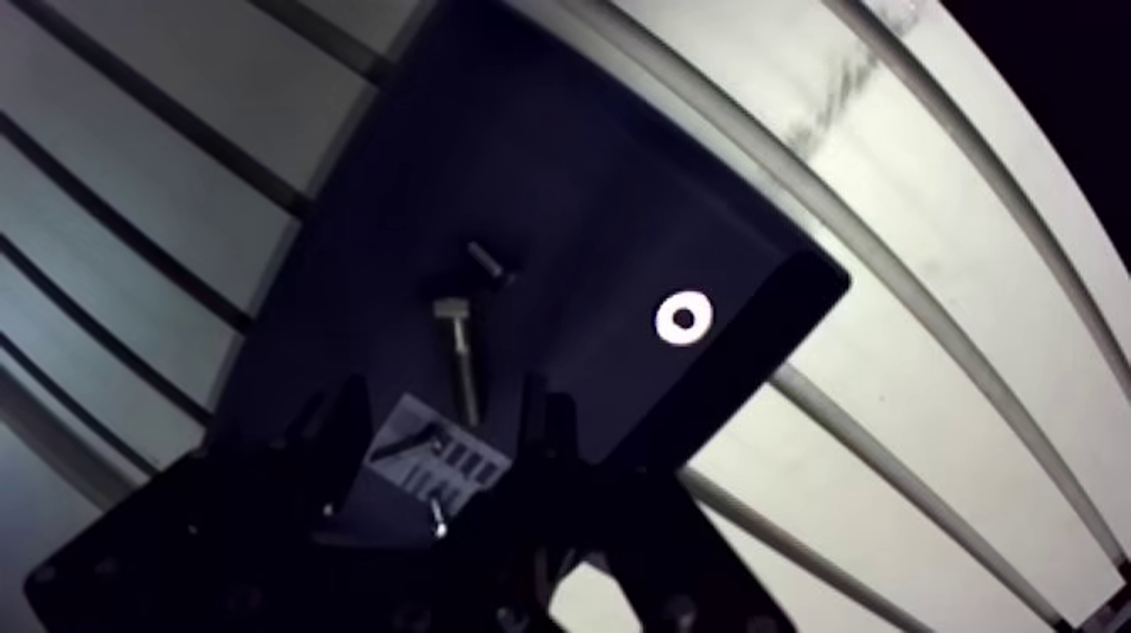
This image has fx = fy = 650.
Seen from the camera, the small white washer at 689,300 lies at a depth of 18.9 cm.
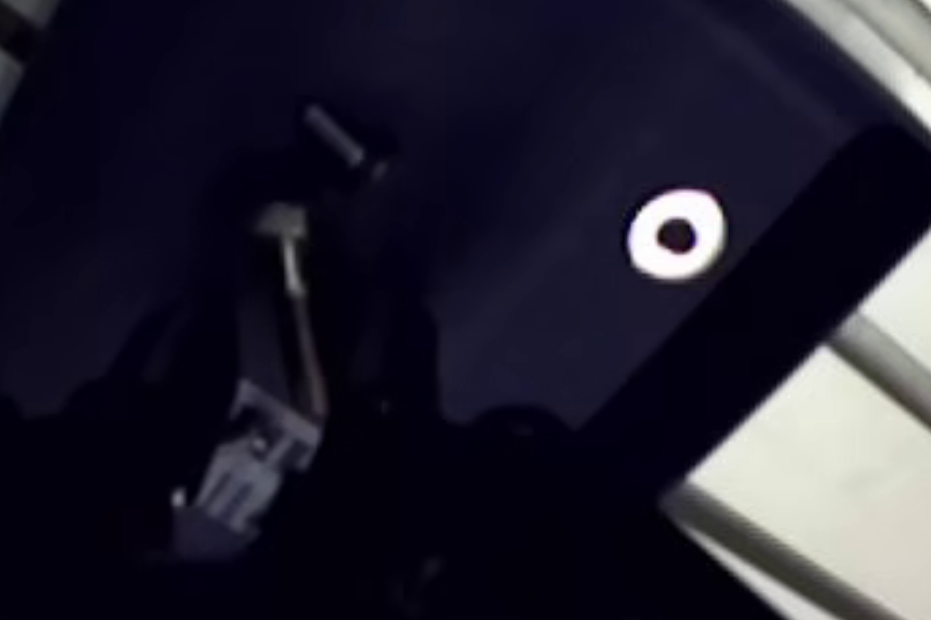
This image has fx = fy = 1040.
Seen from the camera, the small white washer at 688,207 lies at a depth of 17.7 cm.
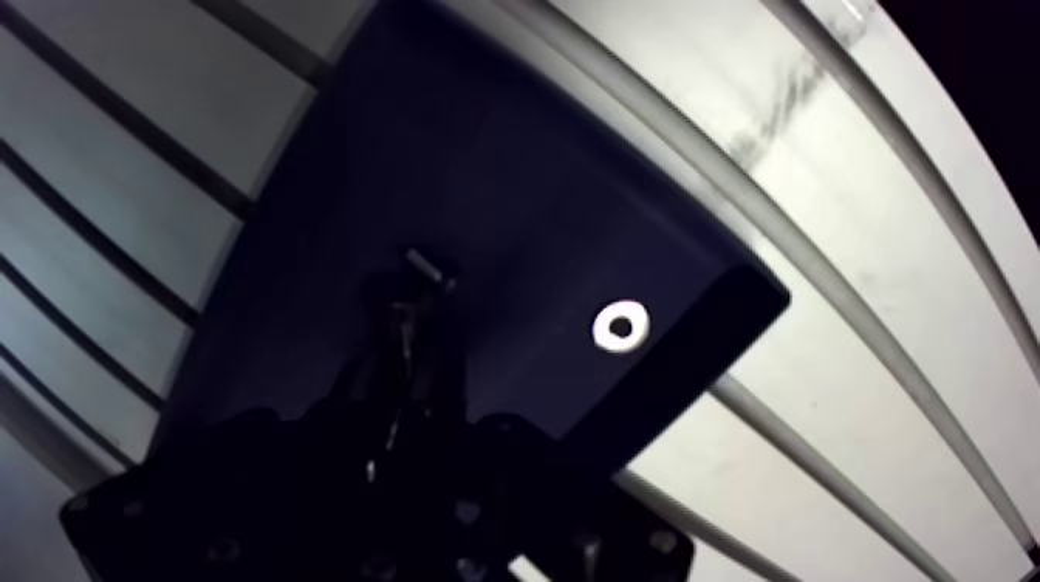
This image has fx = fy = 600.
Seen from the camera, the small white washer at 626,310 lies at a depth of 17.4 cm.
